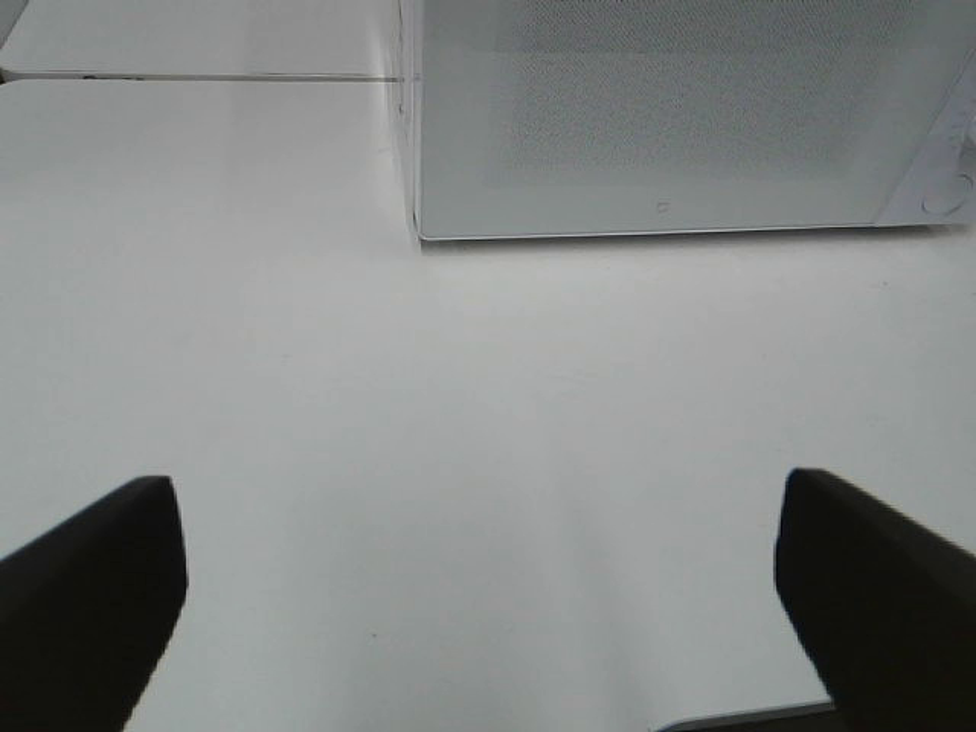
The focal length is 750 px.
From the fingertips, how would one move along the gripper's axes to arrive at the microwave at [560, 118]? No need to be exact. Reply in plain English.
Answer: That's 0.05m to the right, 0.03m up and 0.38m forward.
